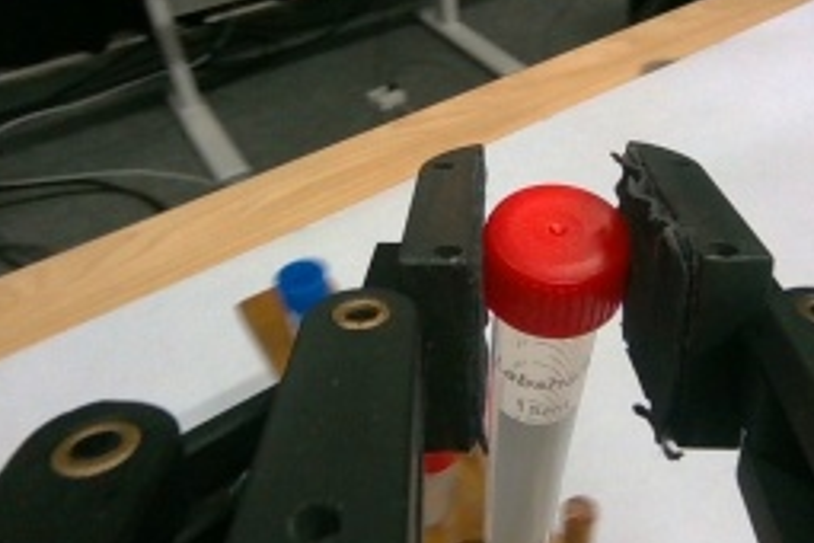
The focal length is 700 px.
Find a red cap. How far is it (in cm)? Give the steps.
Location: (557, 234)
Edges: (557, 186), (557, 336)
Size in pixels = 336 - 186 = 150 px
Physical size ~ 2.2 cm
Depth = focal length * physical size / size in pixels = 700 * 2.2 / 150 = 10.3 cm
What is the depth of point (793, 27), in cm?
62.6
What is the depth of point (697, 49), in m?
0.639
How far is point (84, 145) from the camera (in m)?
1.620
